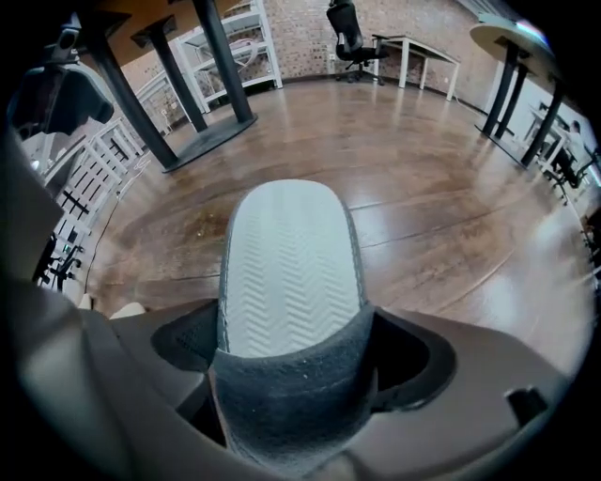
1. What's the camera's distance to the slipper at (290,272)? Round it. Spell it out.
Eight centimetres.
2. please estimate depth for the spot at (391,117)
Round it. Spell it out.
Forty centimetres.
3. Now determine: the spot at (362,144) or the spot at (294,266), which is farther from the camera?
The spot at (362,144).
4. Tell me how far it is between the spot at (294,266) and the spot at (293,304). Round it. Spell it out.
Two centimetres.
5. Tell me the distance between the spot at (362,144) and the slipper at (290,272). Round it. Spell it out.
Thirty-seven centimetres.
